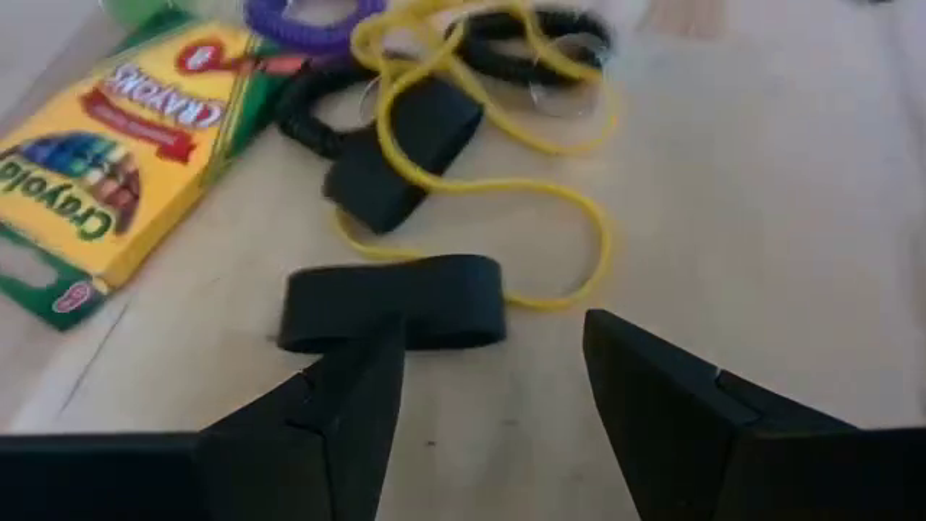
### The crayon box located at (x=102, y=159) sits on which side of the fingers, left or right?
left

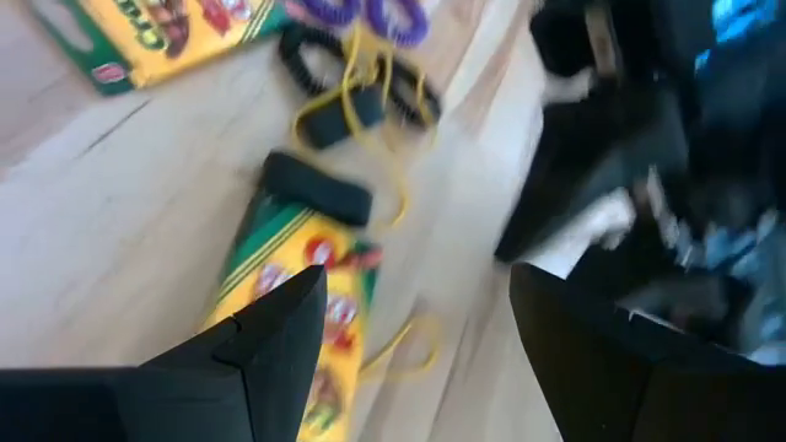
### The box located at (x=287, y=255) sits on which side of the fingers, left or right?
left

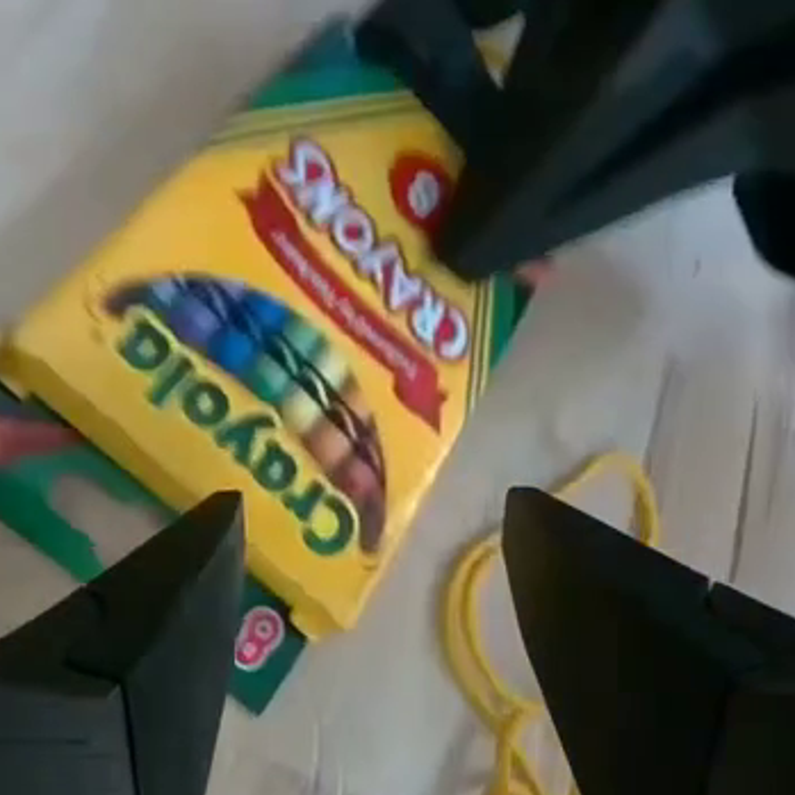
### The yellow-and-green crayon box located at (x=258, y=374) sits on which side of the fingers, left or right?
left

